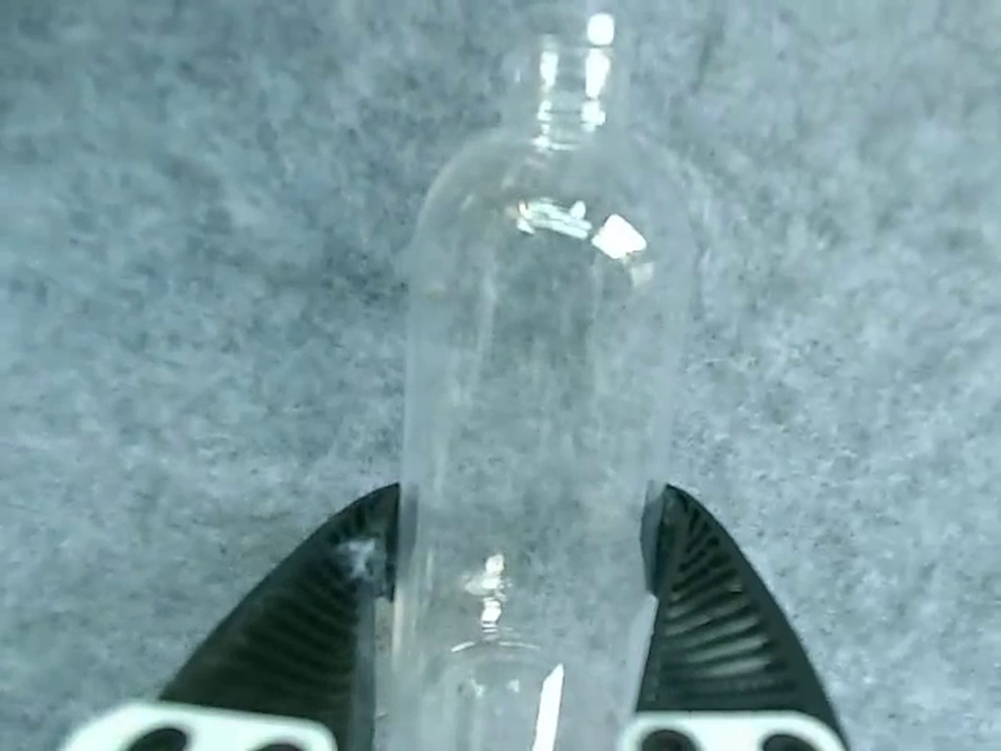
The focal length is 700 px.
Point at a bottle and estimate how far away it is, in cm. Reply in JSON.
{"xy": [551, 273], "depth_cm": 11.9}
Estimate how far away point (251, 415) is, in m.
0.12
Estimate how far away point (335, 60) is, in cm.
11.2
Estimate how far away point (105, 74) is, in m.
0.11
